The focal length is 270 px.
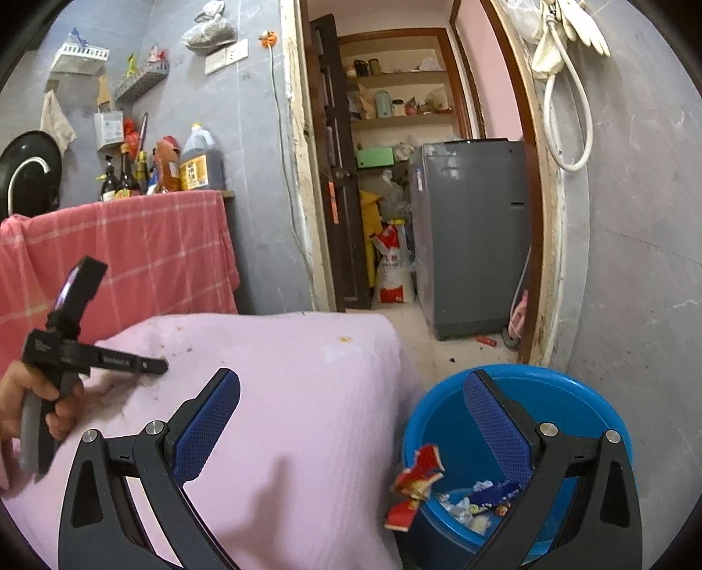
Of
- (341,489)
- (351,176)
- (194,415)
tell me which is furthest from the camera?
(351,176)

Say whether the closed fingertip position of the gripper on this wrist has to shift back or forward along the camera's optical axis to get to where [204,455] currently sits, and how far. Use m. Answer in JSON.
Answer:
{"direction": "back", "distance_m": 0.057}

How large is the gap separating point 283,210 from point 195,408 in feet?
2.356

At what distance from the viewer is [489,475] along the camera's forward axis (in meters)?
0.344

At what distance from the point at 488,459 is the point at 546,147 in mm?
786

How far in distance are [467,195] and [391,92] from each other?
1339 mm

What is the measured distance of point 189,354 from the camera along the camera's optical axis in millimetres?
284

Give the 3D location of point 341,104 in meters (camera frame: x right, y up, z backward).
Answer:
(-0.041, 1.126, -1.329)

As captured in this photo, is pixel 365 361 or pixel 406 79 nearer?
pixel 365 361

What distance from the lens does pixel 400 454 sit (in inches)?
8.75

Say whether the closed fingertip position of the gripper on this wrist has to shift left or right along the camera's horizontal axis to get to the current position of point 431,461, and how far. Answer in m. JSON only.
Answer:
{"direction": "right", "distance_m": 0.064}

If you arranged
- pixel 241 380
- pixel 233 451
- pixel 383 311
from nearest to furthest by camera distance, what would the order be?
pixel 233 451 < pixel 241 380 < pixel 383 311

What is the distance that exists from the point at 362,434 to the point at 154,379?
0.709 feet

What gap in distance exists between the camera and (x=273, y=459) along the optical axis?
0.445 ft

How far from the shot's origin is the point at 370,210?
1585 mm

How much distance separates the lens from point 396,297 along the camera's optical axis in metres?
1.664

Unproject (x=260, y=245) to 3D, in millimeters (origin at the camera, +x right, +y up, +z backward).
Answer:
(-263, 141, -771)

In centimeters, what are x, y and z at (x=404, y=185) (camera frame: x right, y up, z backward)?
(34.7, 65.8, -154.8)

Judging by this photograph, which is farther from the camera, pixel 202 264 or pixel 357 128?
pixel 357 128

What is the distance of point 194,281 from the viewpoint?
574 mm

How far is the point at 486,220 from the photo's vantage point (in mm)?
963

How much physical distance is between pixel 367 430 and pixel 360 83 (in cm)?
221.7

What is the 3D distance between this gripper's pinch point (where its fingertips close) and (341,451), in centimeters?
6.0

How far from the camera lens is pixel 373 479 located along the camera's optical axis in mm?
142

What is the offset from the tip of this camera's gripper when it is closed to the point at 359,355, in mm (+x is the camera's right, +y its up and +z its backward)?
(10, -22, -115)

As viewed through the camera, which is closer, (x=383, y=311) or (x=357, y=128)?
(x=383, y=311)

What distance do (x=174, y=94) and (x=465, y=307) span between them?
1.478 m
